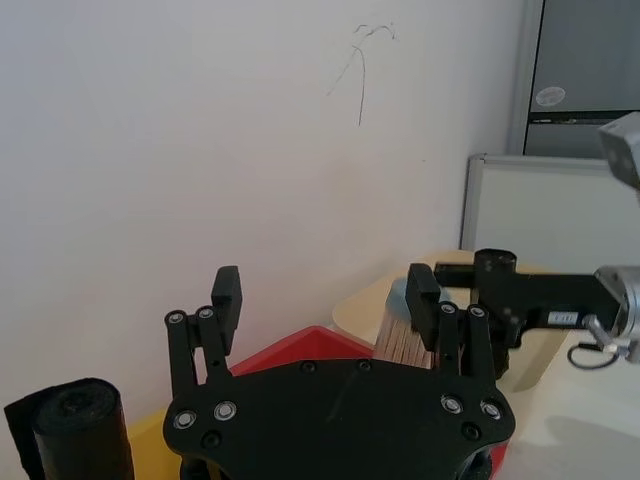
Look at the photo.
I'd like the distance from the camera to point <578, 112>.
~44.0 inches
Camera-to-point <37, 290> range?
~11.8 inches
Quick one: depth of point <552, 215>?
~35.0 inches
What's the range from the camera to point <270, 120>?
~18.2 inches
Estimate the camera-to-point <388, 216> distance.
~28.9 inches
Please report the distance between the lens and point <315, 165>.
~21.5 inches
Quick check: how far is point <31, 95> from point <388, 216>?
~22.3 inches
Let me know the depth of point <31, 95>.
~11.0 inches
